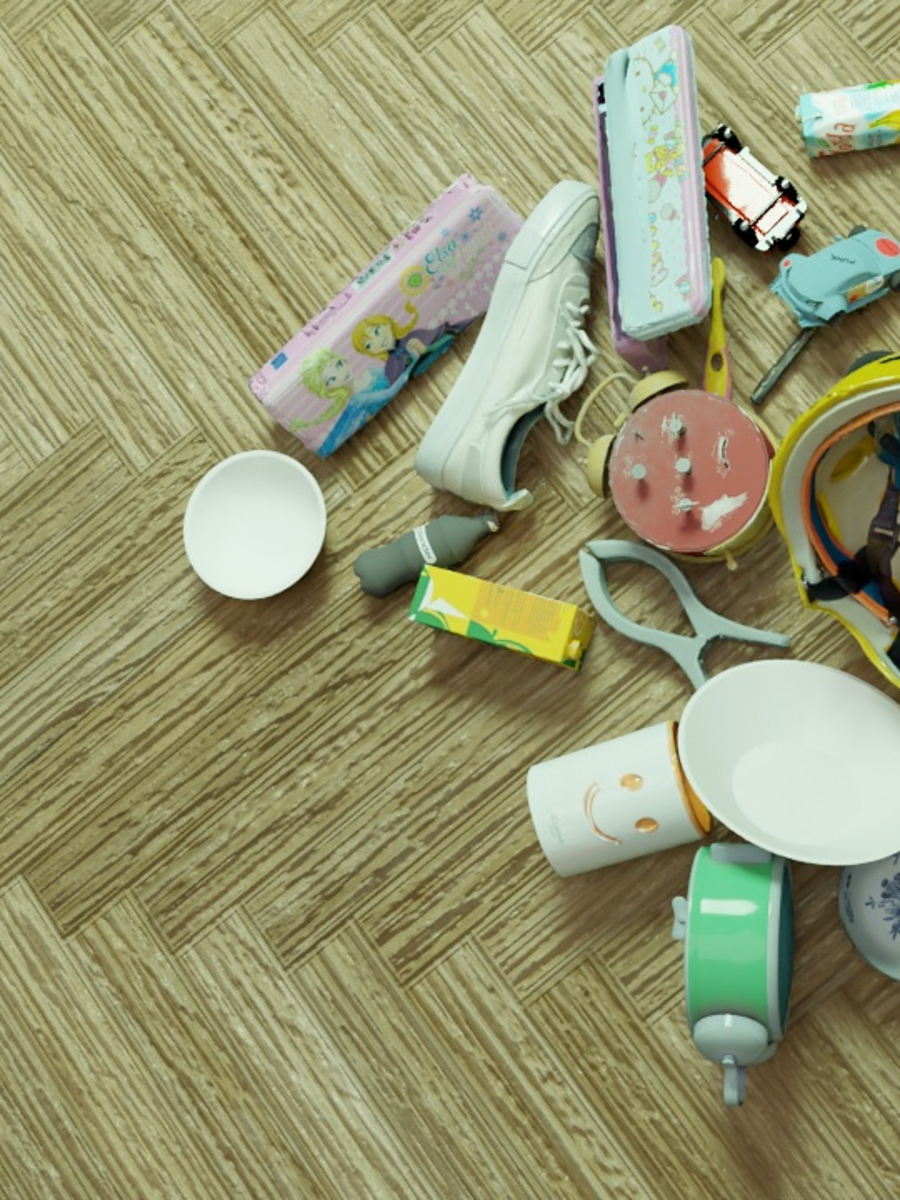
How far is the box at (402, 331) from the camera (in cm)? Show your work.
Edges: (280, 427), (511, 205)
True size: about 23.8 cm
Size in the image = sqrt((511 - 280)^2 + (427 - 205)^2) = 320 px
Focal length: about 1530 px
Distance = focal length * true size / size in the image = 1530 * 23.8 / 320 = 113.8 cm
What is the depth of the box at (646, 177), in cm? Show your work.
Edges: (637, 41), (666, 368)
True size: about 23.0 cm
Size in the image = sqrt((666 - 637)^2 + (368 - 41)^2) = 328 px
Distance = focal length * true size / size in the image = 1530 * 23.0 / 328 = 107.3 cm
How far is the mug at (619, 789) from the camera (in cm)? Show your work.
Edges: (534, 830), (686, 780)
True size: about 10.8 cm
Size in the image = sqrt((686 - 534)^2 + (830 - 780)^2) = 160 px
Distance = focal length * true size / size in the image = 1530 * 10.8 / 160 = 103.3 cm
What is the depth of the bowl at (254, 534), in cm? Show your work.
Edges: (254, 449), (254, 600)
True size: about 11.2 cm
Size in the image = 600 - 449 = 151 px
Distance = focal length * true size / size in the image = 1530 * 11.2 / 151 = 113.5 cm
